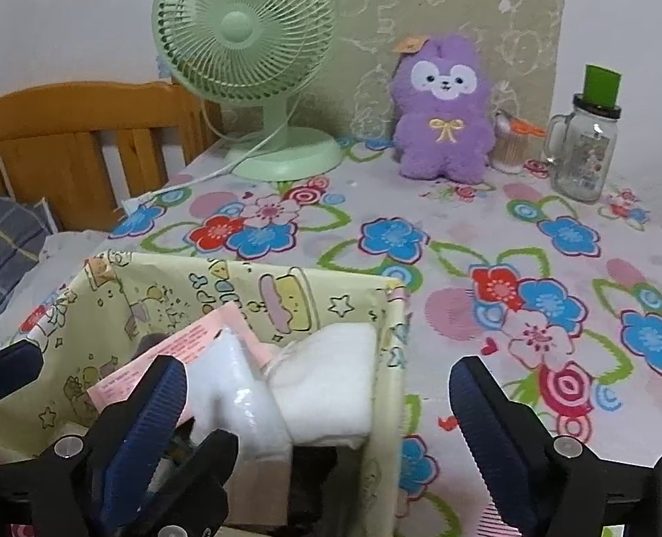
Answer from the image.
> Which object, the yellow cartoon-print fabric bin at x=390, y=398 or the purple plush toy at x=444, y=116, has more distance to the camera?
It's the purple plush toy.
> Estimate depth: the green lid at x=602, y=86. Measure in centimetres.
Its depth is about 41.3 cm.
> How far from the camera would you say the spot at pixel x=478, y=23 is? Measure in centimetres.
51.7 cm from the camera.
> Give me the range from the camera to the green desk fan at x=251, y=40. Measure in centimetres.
Somewhere near 39.3 cm.
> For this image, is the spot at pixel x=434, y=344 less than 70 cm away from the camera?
yes
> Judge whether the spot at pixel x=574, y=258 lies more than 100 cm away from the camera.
no
